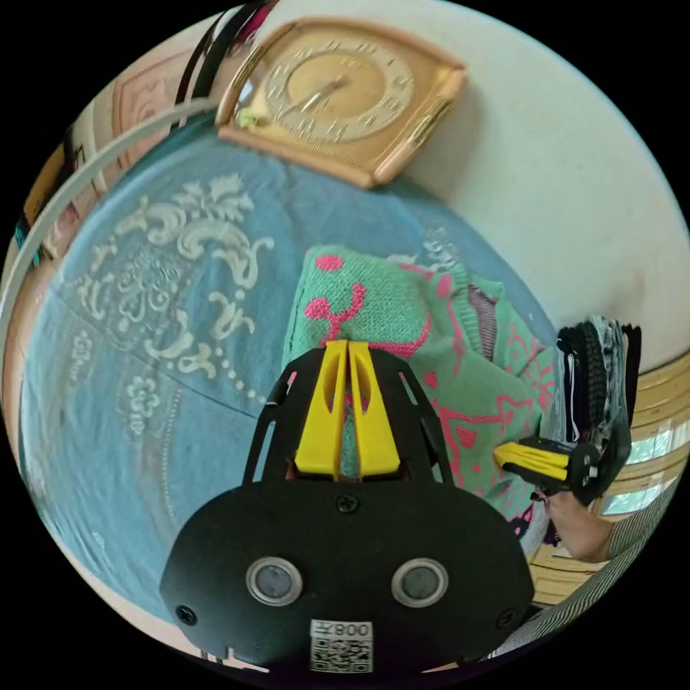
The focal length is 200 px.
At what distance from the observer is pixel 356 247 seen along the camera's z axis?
335mm

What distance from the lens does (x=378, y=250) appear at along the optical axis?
0.35 metres

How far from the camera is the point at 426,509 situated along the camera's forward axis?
45mm

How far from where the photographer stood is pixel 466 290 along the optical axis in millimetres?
361

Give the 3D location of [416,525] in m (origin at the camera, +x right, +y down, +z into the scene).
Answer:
(0.019, 0.047, 0.041)

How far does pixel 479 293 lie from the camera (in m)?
0.39

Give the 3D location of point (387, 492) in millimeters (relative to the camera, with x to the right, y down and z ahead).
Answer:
(11, 41, 50)

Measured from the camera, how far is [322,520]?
0.142 feet

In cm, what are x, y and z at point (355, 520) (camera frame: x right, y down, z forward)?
(0.2, 4.6, 4.3)

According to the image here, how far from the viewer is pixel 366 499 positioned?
0.05m

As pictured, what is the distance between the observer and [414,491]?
4.9 cm

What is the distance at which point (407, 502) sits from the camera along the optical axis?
0.154 feet

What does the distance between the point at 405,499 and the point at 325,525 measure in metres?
0.02
